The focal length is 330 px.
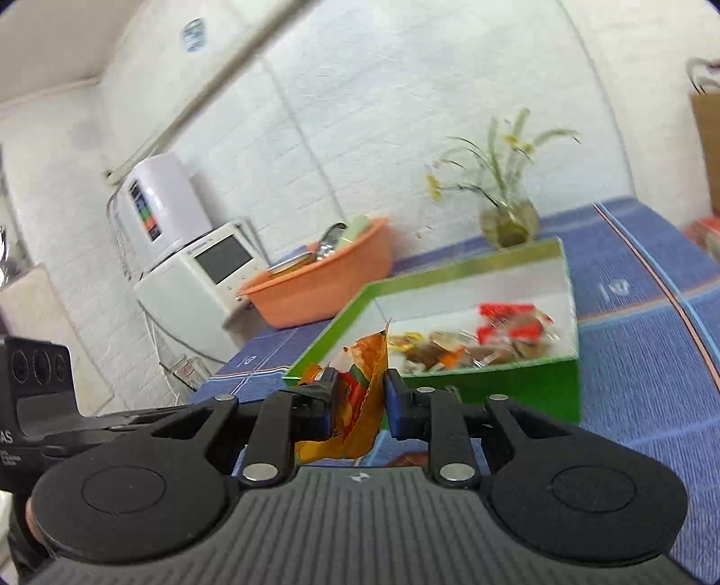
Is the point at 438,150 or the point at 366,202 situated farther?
the point at 366,202

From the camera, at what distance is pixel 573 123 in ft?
1.61

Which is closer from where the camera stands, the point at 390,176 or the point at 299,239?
the point at 390,176

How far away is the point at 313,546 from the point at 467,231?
71.8 centimetres

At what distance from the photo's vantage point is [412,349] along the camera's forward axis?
359mm

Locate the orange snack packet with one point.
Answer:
[365, 401]

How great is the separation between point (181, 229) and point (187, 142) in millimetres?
313

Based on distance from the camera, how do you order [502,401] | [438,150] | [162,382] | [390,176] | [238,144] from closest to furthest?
[502,401] < [438,150] < [390,176] < [238,144] < [162,382]

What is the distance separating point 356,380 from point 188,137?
1035 mm

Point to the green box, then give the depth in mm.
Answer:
[518,387], 204 mm

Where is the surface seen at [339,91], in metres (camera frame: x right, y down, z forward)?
(-0.051, -0.445, 0.646)

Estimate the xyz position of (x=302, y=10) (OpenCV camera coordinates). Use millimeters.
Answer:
(-140, -655, 563)

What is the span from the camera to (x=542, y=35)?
426mm

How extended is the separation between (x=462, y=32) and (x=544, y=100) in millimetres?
208

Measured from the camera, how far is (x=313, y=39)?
59.8 centimetres

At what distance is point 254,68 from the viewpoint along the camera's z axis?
67.9 cm

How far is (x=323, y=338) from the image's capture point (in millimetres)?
393

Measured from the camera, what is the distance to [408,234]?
0.75 metres

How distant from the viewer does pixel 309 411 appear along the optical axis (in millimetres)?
92
